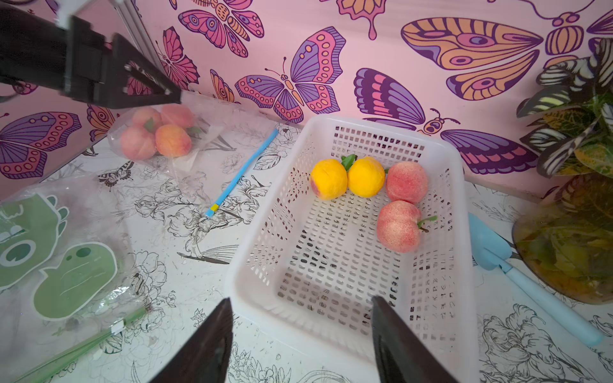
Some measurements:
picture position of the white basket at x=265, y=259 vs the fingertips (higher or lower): higher
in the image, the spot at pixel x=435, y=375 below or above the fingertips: below
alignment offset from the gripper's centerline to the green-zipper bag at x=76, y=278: left by 35.6 centimeters, down by 18.3 centimeters
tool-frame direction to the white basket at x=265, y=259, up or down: down
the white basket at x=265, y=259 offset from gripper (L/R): left by 5.4 centimeters
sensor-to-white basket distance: 31.3 centimeters
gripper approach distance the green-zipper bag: 17.8 centimeters
